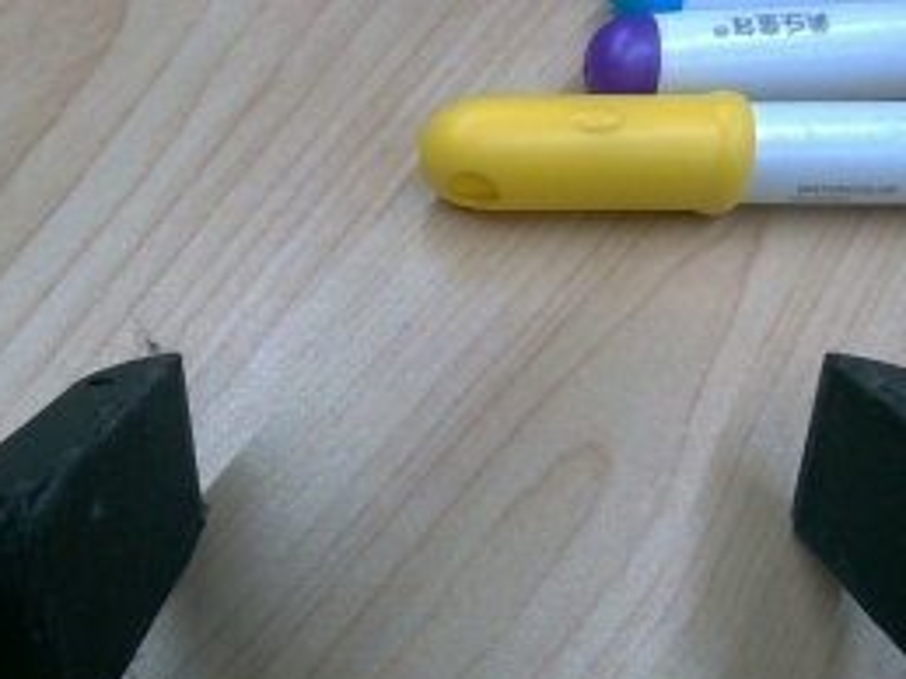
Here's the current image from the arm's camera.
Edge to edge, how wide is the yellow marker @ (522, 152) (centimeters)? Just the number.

1.5

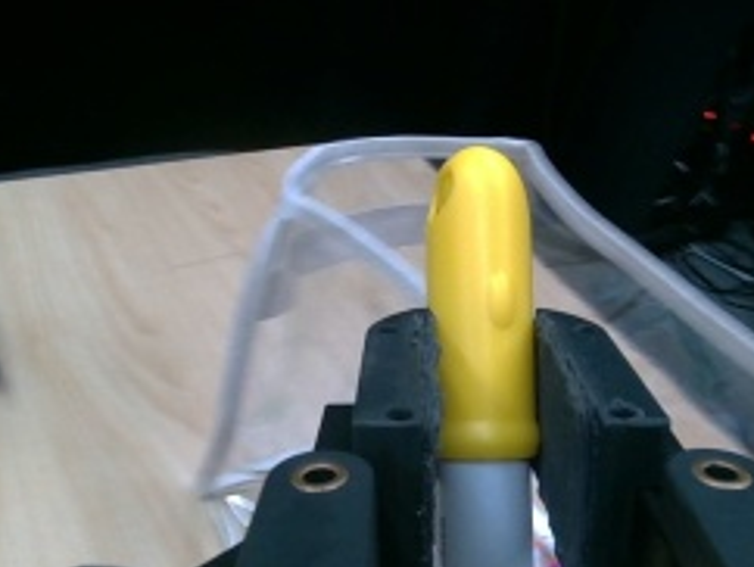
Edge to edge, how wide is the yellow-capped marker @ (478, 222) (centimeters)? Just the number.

1.5

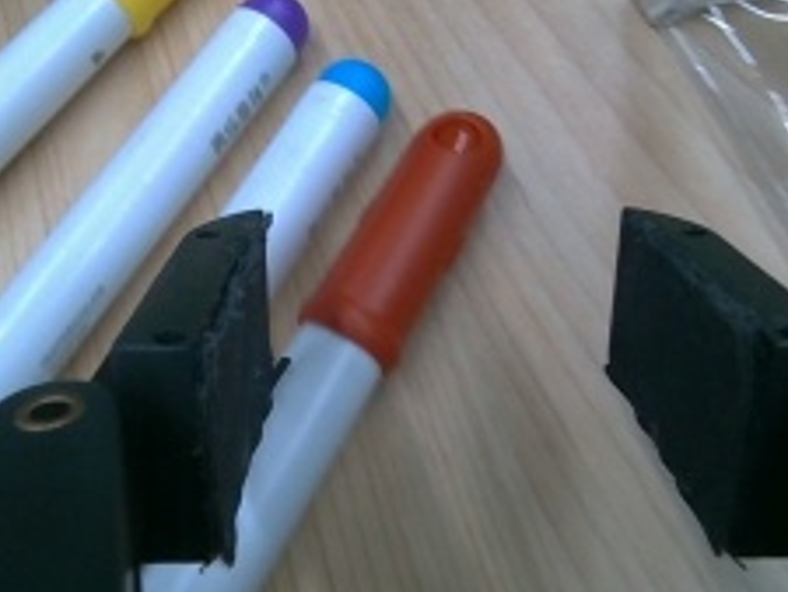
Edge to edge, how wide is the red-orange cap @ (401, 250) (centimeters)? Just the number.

1.6

